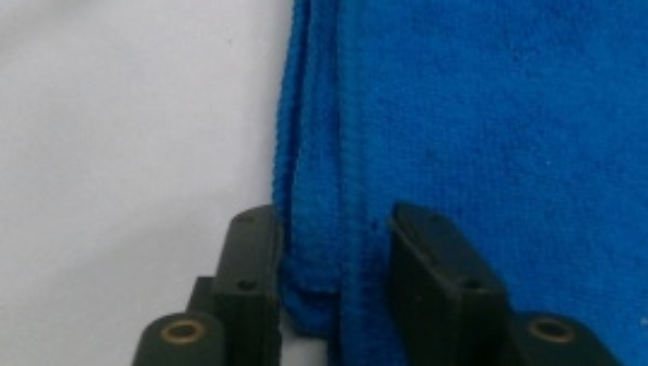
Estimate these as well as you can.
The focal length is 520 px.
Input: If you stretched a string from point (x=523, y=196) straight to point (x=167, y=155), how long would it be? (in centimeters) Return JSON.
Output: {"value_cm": 8.4}
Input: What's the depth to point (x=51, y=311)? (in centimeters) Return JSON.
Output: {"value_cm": 10.2}
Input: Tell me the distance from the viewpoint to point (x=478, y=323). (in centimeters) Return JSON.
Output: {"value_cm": 7.2}
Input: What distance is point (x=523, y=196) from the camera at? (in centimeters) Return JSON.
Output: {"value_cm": 12.5}
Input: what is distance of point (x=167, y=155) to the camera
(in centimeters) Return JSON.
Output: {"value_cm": 12.3}
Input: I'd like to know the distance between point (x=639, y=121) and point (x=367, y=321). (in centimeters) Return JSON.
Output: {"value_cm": 10.2}
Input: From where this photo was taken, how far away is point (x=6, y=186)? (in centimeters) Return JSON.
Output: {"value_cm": 11.0}
